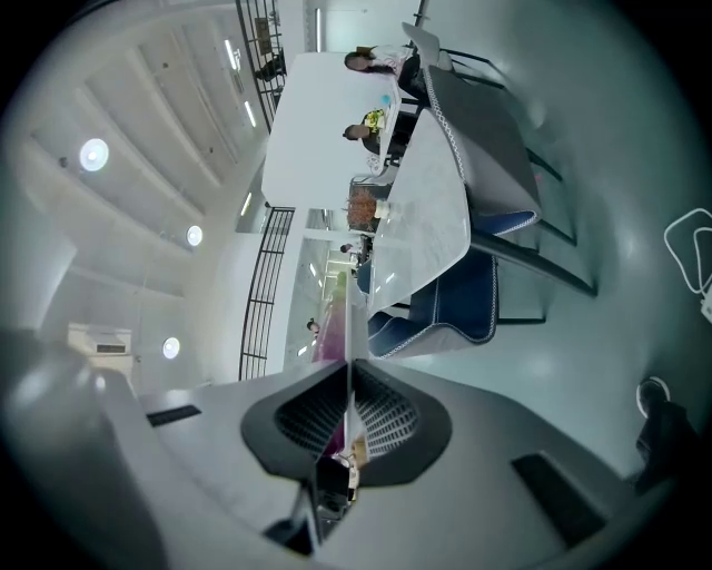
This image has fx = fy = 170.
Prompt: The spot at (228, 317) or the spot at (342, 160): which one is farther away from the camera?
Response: In this photo, of the spot at (228, 317) and the spot at (342, 160), the more distant one is the spot at (228, 317).

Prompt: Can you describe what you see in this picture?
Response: Past a grey gripper at the bottom, a white-topped table with dark blue and grey chairs stands on a pale green floor, with a few people, a large white panel and black railings further back and round lights on the ceiling.

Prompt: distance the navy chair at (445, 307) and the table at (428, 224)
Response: Straight-line distance, the navy chair at (445, 307) to the table at (428, 224): 0.5 m.

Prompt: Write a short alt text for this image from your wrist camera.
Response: A sideways fisheye view of a bright room with chairs around a white table and people seated in the background.

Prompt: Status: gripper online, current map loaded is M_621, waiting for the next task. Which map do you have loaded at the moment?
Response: M_621

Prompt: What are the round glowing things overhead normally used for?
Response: lighting the room

